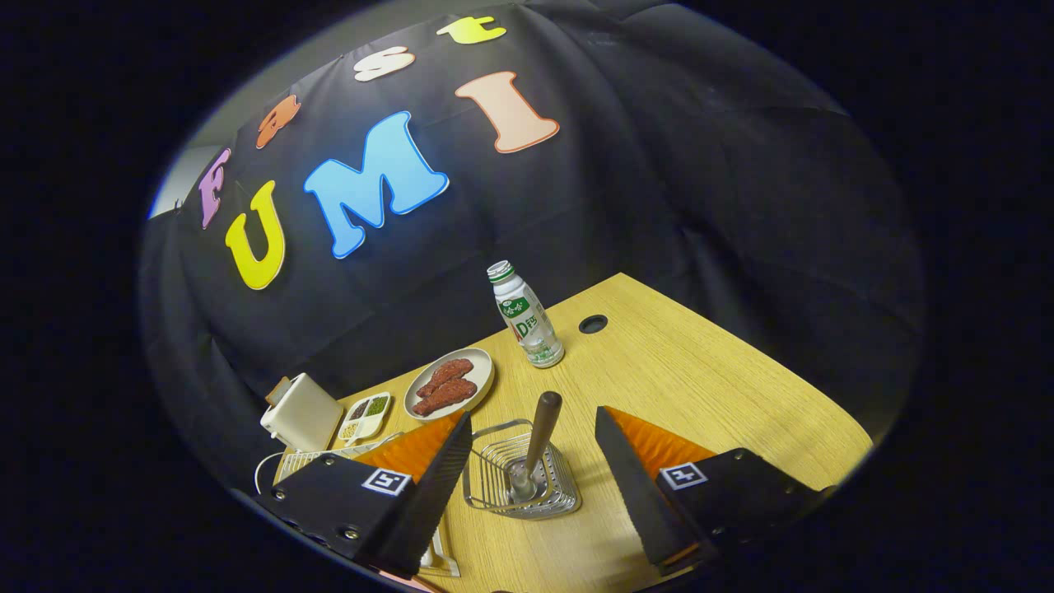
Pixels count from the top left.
### Distance from camera: which is greater, the small divided dish or the wooden table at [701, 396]? Tell me briefly.
The farther one is the small divided dish.

### Set the gripper width for the plastic bottle: how wide is it in m? Tell me briefly.
About 0.063 m.

### How far is the wooden table to the square black-and-white marker at [387, 482] in m? Tell me briefly.
About 0.307 m, straight-line.

### Compute the depth of the square black-and-white marker in camera coordinates. Give it in m. Tell me briefly.
I'd estimate 0.059 m.

